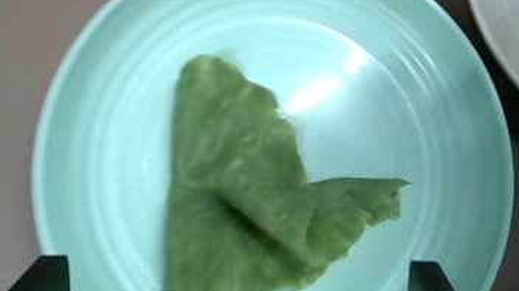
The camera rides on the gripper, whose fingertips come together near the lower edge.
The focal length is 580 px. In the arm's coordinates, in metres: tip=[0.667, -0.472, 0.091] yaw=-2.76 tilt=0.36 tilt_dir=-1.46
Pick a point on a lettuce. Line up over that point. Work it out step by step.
Lettuce: pixel (242, 205)
Where the gripper would land: (234, 270)
Offset right in the image ≈ 0.003 m
Offset up in the image ≈ 0.026 m
Image right, in the arm's axes = (cos(yaw), sin(yaw)) = (cos(-2.76), sin(-2.76)) = (-0.928, -0.372)
Image up, in the arm's axes = (-sin(yaw), cos(yaw)) = (0.372, -0.928)
Move = offset right · image right + offset up · image up = 0.003 · (-0.928, -0.372) + 0.026 · (0.372, -0.928) = (0.007, -0.025) m
Target = tip + move = (0.667, -0.472) + (0.007, -0.025) = (0.674, -0.497) m
Distance to move = √(0.007² + (-0.025)²) = 0.026 m
Lined up before the move (within 0.02 m)? 0.026 ≥ 0.02, so no
